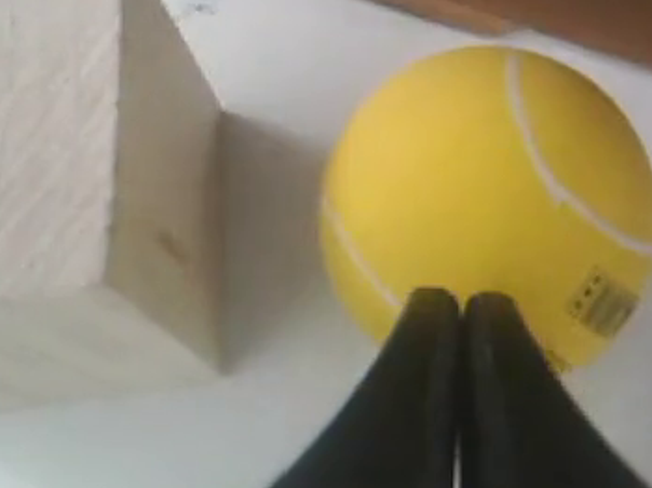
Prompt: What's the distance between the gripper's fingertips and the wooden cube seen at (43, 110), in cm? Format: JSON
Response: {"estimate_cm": 7.4}

